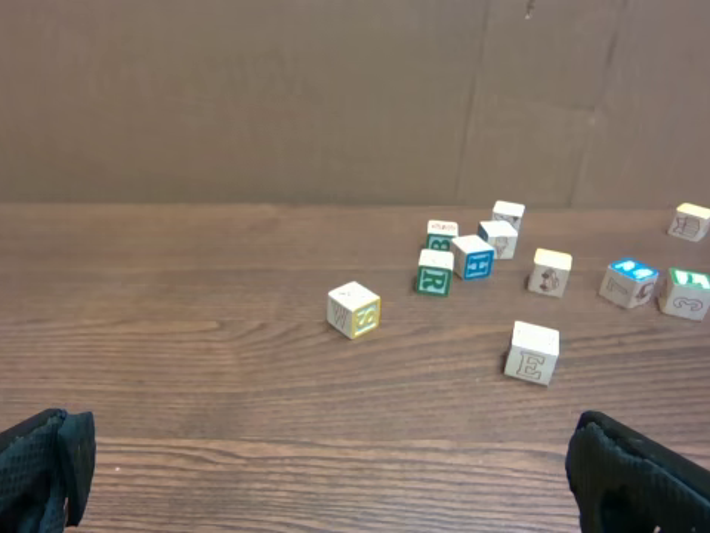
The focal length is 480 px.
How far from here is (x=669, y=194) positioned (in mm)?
644

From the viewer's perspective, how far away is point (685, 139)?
60.9 centimetres

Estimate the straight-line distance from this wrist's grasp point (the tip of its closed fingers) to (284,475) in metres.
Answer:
0.203

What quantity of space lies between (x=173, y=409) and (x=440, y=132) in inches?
17.56

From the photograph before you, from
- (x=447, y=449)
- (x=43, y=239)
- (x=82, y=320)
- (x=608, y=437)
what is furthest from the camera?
(x=43, y=239)

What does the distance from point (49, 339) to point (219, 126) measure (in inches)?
13.38

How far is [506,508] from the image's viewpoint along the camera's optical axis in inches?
10.55

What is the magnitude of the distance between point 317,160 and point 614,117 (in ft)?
1.173

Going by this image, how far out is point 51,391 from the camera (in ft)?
1.043

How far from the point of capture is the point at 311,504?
0.261m

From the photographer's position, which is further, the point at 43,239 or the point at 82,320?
the point at 43,239

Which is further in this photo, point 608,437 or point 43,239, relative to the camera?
point 43,239

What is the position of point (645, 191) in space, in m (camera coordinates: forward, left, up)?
(0.642, -0.368, 0.095)

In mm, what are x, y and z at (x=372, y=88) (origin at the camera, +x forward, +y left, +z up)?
(572, -19, 211)

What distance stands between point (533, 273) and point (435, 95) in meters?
0.250

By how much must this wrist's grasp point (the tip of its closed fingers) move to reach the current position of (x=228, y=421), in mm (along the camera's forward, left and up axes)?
(212, 73, -67)

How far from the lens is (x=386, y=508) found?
263 millimetres

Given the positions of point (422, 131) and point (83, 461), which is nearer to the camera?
point (83, 461)

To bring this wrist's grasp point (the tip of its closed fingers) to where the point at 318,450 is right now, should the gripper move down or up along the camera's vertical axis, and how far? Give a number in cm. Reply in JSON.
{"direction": "down", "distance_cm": 7.9}

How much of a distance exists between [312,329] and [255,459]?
0.433 ft

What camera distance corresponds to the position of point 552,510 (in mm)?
269

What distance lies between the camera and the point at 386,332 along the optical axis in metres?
0.398

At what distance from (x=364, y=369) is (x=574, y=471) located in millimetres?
266

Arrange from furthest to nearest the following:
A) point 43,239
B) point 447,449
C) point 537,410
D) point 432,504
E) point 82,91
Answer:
point 82,91 → point 43,239 → point 537,410 → point 447,449 → point 432,504

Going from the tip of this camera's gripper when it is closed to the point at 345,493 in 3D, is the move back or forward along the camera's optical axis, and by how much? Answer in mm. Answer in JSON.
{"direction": "forward", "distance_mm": 173}

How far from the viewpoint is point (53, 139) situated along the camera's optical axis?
60.9 cm

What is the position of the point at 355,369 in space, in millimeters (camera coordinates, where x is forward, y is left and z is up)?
(356, 0, -76)
